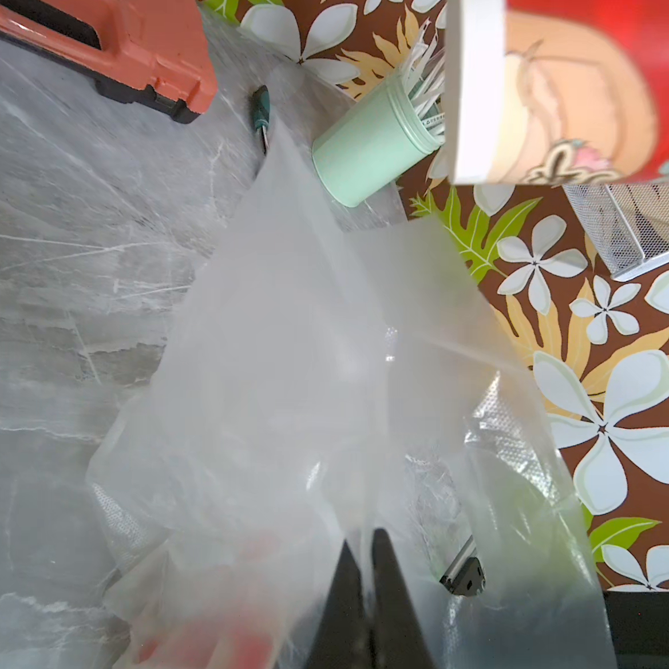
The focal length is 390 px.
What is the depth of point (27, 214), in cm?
26.0
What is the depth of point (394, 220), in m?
0.688
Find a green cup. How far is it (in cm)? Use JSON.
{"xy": [380, 139], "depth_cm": 48.7}
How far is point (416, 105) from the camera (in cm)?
52.3
